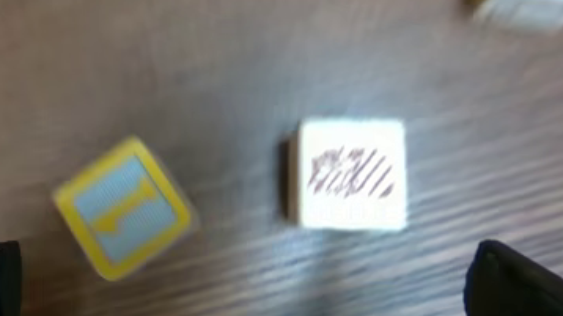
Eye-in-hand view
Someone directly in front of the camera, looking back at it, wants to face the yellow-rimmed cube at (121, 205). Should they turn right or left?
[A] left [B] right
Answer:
[B]
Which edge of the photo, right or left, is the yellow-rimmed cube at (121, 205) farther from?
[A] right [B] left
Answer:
[A]
